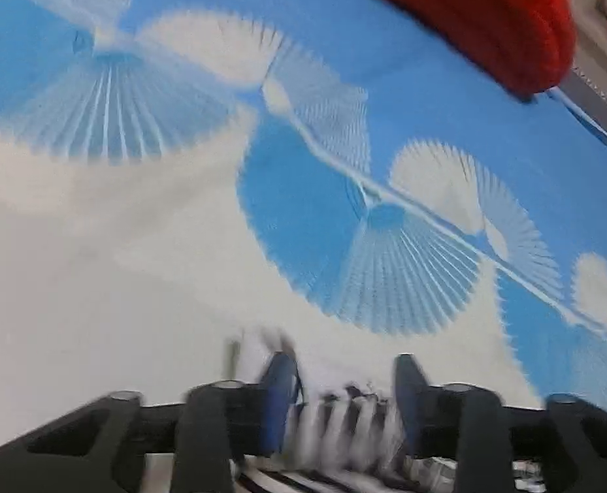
Any idea how far the bed seen at (35, 269) is from point (27, 315)? (Use 'can't see it' if it's out of view.)
=> ~3.0 cm
Depth of point (318, 299) from the viewer?
=> ~35.2 cm
Is the distance from the camera to point (243, 401) greater than the distance to point (134, 320)?
=> No
